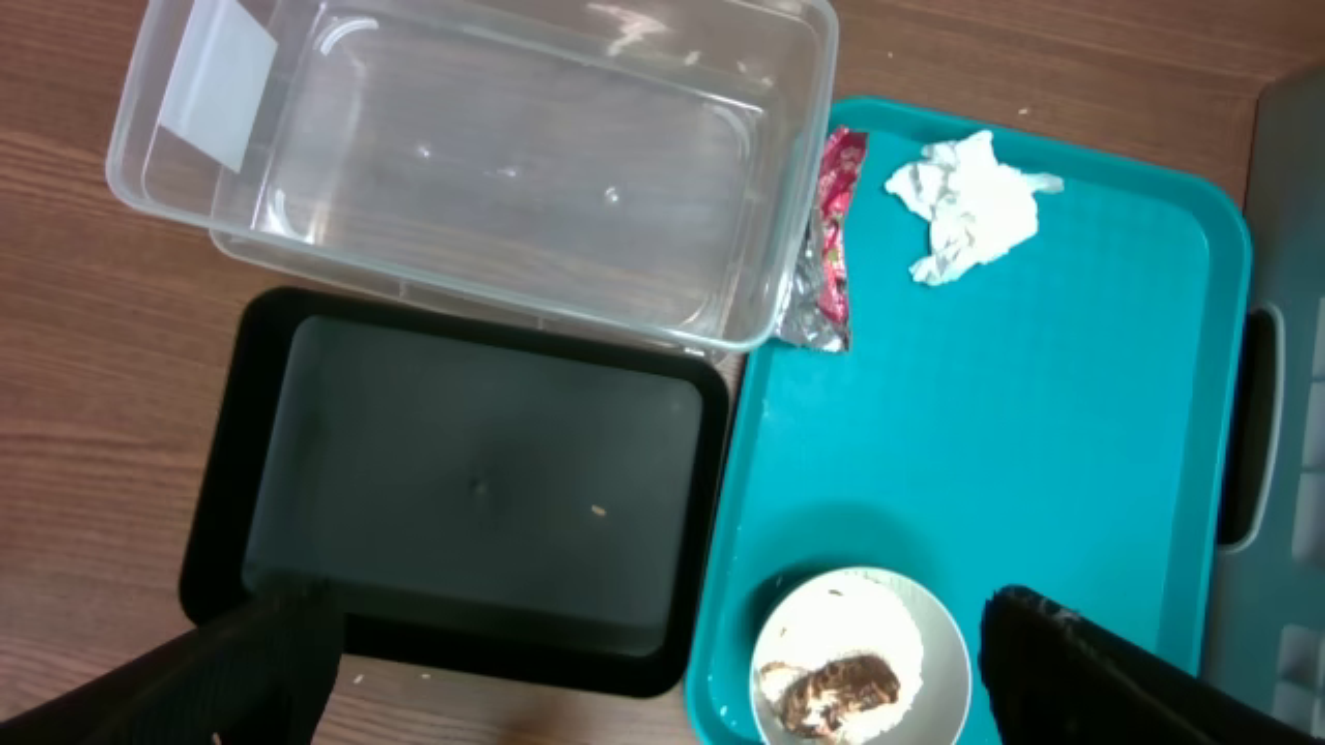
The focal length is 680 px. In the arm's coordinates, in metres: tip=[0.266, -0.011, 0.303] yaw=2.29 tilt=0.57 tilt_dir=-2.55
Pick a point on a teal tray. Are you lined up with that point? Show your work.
Teal tray: at (982, 456)
Spot straight below the gripper: (619, 485)
Gap right in the image ≈ 0.225 m
Gap up in the image ≈ 0.019 m
Image right, in the arm's axes = (cos(yaw), sin(yaw)) = (cos(2.29), sin(2.29)) = (-0.659, 0.752)
Image up, in the arm's axes = (-sin(yaw), cos(yaw)) = (-0.752, -0.659)
Move = gap right × image right + gap up × image up = 0.225 × (-0.659, 0.752) + 0.019 × (-0.752, -0.659) = (-0.163, 0.157) m
New position = tip + move = (0.266, -0.011) + (-0.163, 0.157) = (0.103, 0.146) m
Distance to move = √((-0.163)² + 0.157²) = 0.226 m
Lined up (within 0.02 m)? 0.226 ≥ 0.02, so no
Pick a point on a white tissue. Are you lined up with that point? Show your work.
White tissue: at (967, 193)
Spot straight below the gripper: (619, 485)
Gap right in the image ≈ 0.204 m
Gap up in the image ≈ 0.176 m
Image right, in the arm's axes = (cos(yaw), sin(yaw)) = (cos(2.29), sin(2.29)) = (-0.659, 0.752)
Image up, in the arm's axes = (-sin(yaw), cos(yaw)) = (-0.752, -0.659)
Move = gap right × image right + gap up × image up = 0.204 × (-0.659, 0.752) + 0.176 × (-0.752, -0.659) = (-0.267, 0.037) m
New position = tip + move = (0.266, -0.011) + (-0.267, 0.037) = (-0.001, 0.026) m
Distance to move = √((-0.267)² + 0.037²) = 0.270 m
Lined up (within 0.02 m)? 0.270 ≥ 0.02, so no
